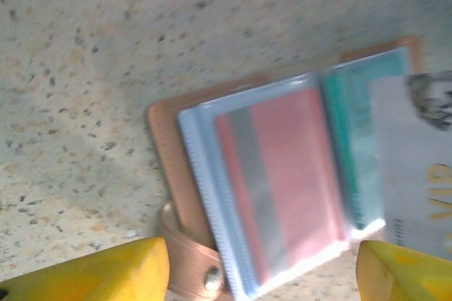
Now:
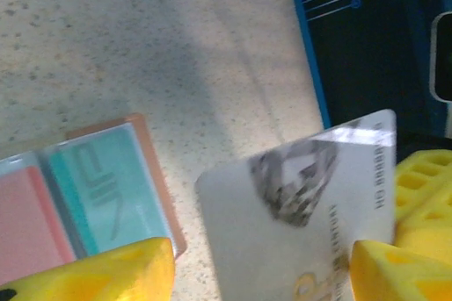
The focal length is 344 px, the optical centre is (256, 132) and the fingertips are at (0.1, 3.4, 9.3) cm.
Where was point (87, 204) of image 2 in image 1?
[352, 133]
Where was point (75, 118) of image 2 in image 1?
[350, 37]
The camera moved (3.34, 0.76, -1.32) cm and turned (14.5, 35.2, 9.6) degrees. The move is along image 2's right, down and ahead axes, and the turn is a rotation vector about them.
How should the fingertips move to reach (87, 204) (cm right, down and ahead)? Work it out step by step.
In image 1: (352, 133)
Lens distortion: small
Without the rotation = (352, 133) rotated by (-14.5, -35.2, -9.6) degrees = (140, 227)
Shift in x = 140 − 87 = 53 px
Pixels from centre = 140 − 256 = -116 px
Depth = (focal length × move right − pixels from centre × move ahead) ÷ shift = (344 × 3.34 − (-116) × (-1.32)) ÷ 53 = (1148.96 − 153.12) ÷ 53 = 995.84 ÷ 53 = 18.8 cm
Right of the camera ≈ -9.4 cm
Down from the camera ≈ 4.0 cm
Offset = (right, down, depth) − fingertips = (-9.4, 4.0, 18.8) − (0.1, 3.4, 9.3) = (-9.5, 0.6, 9.5) cm
Between the fingers? no
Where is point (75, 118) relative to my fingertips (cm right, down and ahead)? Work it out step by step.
In image 1: (350, 37)
Lens distortion: small
Without the rotation = (350, 37) rotated by (-14.5, -35.2, -9.6) degrees = (122, 131)
Shift in x = 122 − 75 = 47 px
Pixels from centre = 122 − 256 = -134 px
Depth = (focal length × move right − pixels from centre × move ahead) ÷ shift = (344 × 3.34 − (-134) × (-1.32)) ÷ 47 = (1148.96 − 176.88) ÷ 47 = 972.08 ÷ 47 = 20.7 cm
Right of the camera = (x − centre x) × depth ÷ focal length = (75 − 256) × 20.7 ÷ 344 = -10.9 cm
Down from the camera = (y − centre y) × depth ÷ focal length = (118 − 132) × 20.7 ÷ 344 = -0.8 cm
Offset = (right, down, depth) − fingertips = (-10.9, -0.8, 20.7) − (0.1, 3.4, 9.3) = (-11.0, -4.2, 11.4) cm
Between the fingers? no
